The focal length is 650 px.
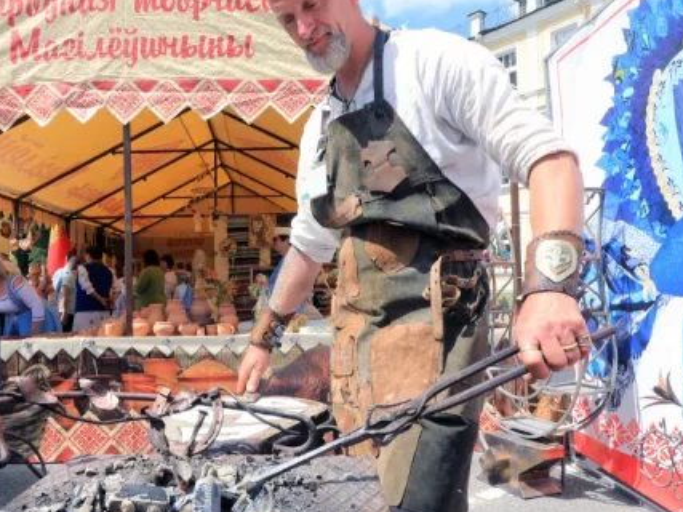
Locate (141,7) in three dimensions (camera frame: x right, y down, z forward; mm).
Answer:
(-1476, -1828, 4677)

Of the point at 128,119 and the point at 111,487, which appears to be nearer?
the point at 111,487

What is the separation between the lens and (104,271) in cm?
770

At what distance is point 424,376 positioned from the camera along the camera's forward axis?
1.70m

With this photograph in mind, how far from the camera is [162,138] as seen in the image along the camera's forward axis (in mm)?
7418

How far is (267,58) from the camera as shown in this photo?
15.6 ft

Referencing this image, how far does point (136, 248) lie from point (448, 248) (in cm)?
1029

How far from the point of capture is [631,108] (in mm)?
4046

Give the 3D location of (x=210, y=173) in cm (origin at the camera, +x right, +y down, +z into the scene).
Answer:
(-195, -121, 946)

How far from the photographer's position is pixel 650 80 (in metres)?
3.85

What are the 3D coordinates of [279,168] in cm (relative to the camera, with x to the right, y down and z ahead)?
(-84, -114, 849)

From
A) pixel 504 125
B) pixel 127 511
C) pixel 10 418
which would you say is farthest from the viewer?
pixel 10 418

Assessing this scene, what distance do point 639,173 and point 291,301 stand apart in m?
2.64

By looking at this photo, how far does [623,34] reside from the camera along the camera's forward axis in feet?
13.5

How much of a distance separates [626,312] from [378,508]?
3.21 meters

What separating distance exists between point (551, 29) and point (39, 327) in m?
23.9

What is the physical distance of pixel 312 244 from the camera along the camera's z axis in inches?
84.6

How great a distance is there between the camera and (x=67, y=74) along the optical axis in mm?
4517

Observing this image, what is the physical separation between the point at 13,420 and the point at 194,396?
3.18 meters

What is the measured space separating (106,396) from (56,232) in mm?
8371

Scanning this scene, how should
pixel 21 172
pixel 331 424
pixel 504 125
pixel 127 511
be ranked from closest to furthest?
pixel 127 511
pixel 504 125
pixel 331 424
pixel 21 172

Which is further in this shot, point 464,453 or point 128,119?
point 128,119

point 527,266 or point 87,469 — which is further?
point 87,469
